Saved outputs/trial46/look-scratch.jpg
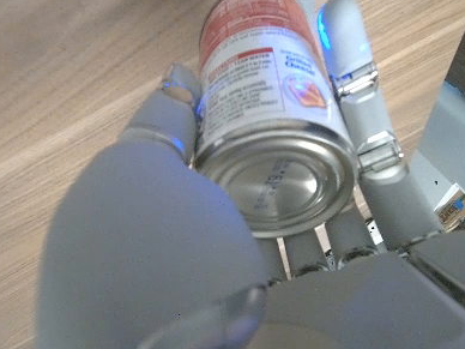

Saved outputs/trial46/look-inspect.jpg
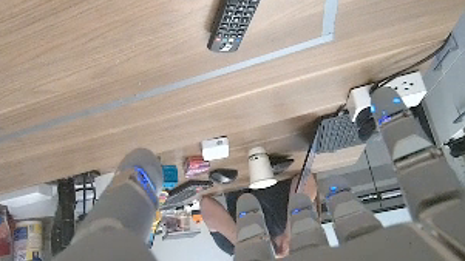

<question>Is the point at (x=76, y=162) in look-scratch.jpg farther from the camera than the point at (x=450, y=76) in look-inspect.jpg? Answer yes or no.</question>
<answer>no</answer>
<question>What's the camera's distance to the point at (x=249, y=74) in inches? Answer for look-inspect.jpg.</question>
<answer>roughly 24.8in</answer>
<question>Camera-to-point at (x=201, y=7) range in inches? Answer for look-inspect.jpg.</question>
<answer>roughly 18.1in</answer>
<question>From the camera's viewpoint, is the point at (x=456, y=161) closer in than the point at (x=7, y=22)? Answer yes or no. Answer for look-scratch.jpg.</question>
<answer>no</answer>
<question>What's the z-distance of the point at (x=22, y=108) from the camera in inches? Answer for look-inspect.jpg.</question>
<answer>roughly 22.9in</answer>
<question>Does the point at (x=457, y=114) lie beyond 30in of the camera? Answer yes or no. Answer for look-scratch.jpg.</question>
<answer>yes</answer>
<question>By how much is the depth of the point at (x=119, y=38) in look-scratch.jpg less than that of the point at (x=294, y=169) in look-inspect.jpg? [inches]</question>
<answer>47.2in</answer>
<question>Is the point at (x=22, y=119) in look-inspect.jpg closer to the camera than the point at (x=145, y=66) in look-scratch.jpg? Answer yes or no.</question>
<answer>no</answer>
